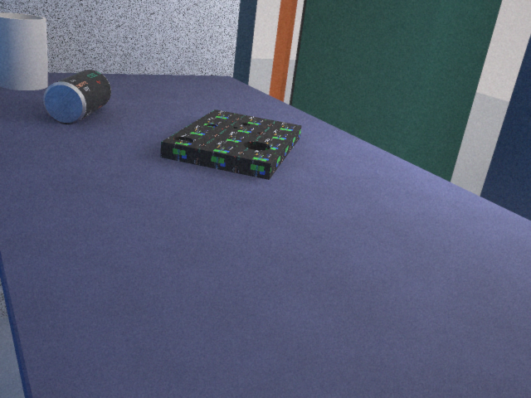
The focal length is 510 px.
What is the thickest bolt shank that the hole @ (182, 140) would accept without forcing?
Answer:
~1.1 inches
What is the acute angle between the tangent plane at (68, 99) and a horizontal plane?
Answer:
~90°
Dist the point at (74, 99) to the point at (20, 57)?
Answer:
~9.4 inches
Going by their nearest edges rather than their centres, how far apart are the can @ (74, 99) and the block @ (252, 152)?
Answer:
~6.0 inches
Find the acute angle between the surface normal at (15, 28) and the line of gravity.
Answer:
~90°
